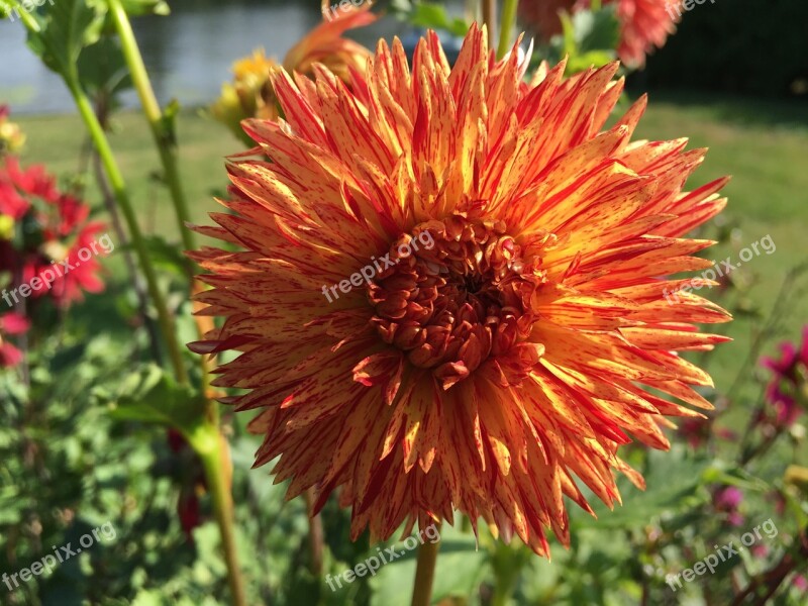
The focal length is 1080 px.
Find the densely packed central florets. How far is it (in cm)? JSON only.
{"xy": [456, 296], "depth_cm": 33.9}
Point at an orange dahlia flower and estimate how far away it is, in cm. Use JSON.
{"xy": [466, 305], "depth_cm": 33.4}
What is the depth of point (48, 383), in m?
0.516
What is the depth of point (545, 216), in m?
0.326
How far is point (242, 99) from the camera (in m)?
0.374
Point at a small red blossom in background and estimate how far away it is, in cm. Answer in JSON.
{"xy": [188, 484], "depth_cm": 43.7}
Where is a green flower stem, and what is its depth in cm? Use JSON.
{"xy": [132, 226], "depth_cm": 35.6}
